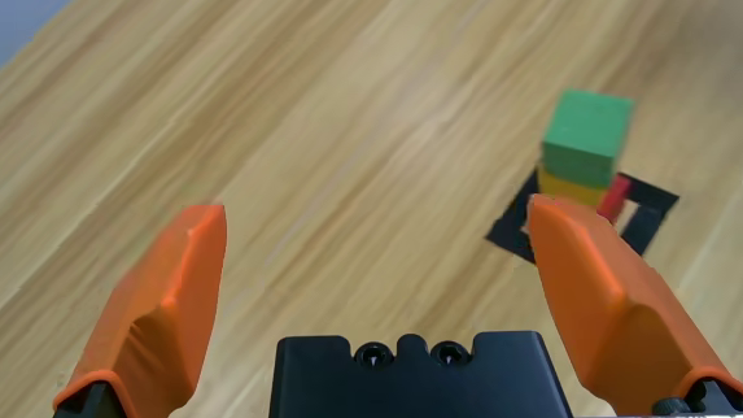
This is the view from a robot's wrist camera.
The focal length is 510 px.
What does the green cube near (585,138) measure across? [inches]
For the green cube near (585,138), the width is 1.6 inches.
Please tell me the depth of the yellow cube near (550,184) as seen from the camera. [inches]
The yellow cube near (550,184) appears at a camera distance of 13.2 inches.
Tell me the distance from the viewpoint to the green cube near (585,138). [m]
From the viewpoint of this photo, the green cube near (585,138) is 0.288 metres away.
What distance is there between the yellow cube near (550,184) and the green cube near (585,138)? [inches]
The segment joining the yellow cube near (550,184) and the green cube near (585,138) has a length of 2.1 inches.
